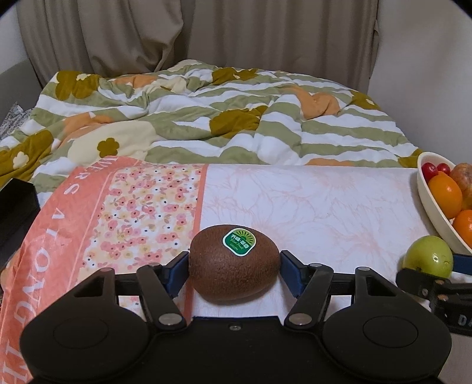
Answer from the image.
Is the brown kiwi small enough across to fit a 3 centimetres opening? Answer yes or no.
No
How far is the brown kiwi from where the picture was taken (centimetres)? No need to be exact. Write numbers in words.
Twelve centimetres
